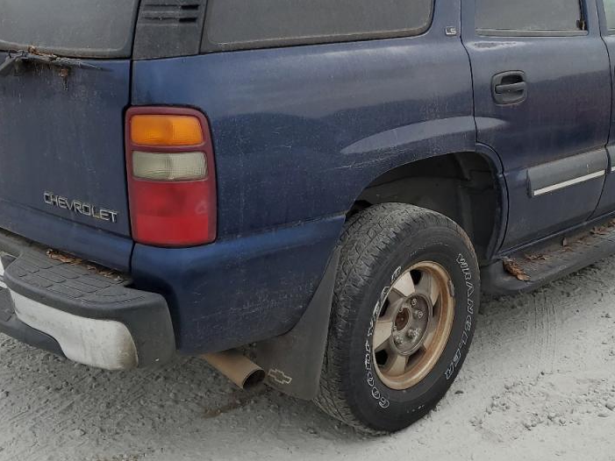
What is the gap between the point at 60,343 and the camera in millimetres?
2513

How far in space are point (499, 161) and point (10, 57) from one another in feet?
5.89

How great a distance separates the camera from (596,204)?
3.89 metres

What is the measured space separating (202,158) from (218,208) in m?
0.16

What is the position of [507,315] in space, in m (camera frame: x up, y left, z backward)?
(-0.43, -1.01, -4.21)

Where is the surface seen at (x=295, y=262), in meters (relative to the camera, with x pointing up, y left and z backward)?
(-0.10, 0.04, -2.66)

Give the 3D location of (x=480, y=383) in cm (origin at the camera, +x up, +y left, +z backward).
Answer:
(-65, -73, -354)

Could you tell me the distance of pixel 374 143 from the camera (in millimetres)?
2778

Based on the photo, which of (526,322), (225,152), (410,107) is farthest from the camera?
(526,322)

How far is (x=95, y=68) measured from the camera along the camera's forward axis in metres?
2.42

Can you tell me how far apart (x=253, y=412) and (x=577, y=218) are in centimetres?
172

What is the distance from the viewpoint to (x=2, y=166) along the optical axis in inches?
111

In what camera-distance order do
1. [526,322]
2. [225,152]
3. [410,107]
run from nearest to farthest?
[225,152] → [410,107] → [526,322]

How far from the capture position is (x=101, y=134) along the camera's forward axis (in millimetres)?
2458

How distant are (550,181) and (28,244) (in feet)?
6.80

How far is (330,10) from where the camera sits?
8.95ft

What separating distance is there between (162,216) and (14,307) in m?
0.61

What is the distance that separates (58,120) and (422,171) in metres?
1.37

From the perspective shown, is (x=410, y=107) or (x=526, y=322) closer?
(x=410, y=107)

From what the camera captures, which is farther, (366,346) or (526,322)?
(526,322)

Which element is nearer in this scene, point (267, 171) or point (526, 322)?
point (267, 171)

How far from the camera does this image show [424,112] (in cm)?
293

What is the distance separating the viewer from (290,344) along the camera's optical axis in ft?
9.19
